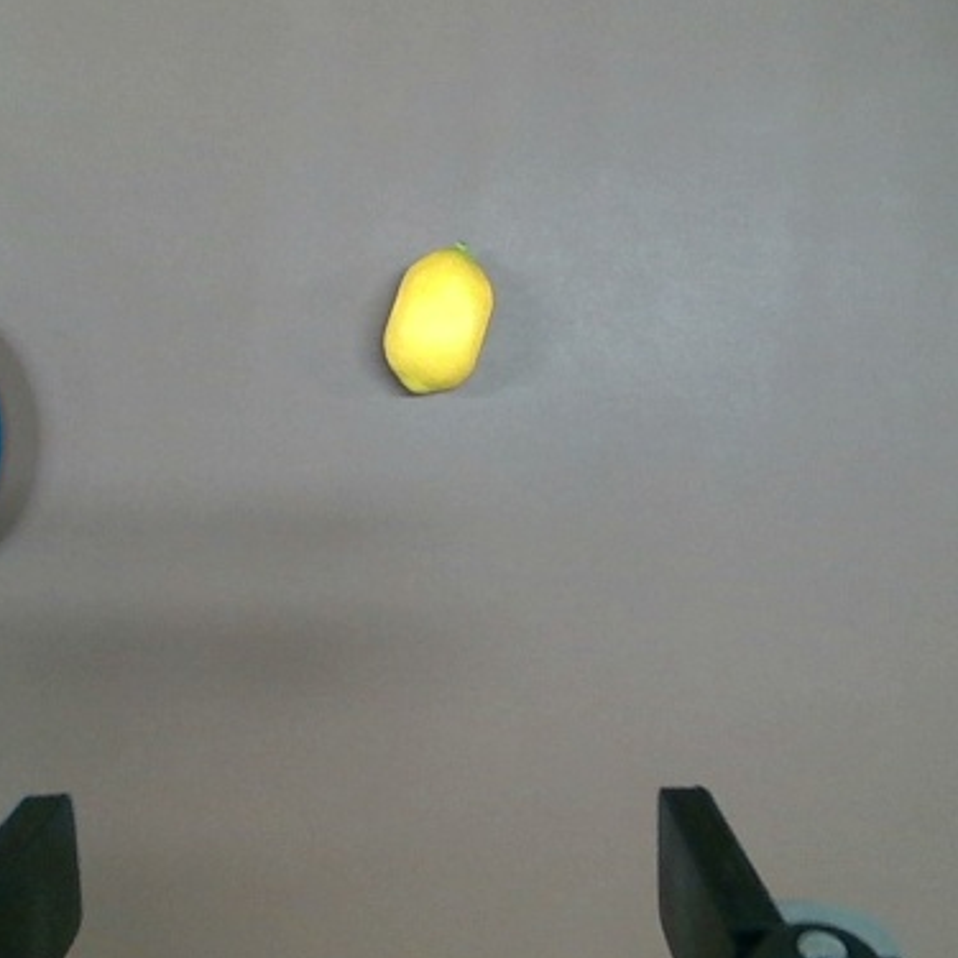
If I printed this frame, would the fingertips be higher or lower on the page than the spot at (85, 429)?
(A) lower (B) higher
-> A
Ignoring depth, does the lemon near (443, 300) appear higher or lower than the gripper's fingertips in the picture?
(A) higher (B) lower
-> A
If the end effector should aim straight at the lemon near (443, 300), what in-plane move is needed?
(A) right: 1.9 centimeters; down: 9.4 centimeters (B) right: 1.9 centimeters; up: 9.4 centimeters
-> B
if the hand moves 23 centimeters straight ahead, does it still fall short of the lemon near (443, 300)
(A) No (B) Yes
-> B
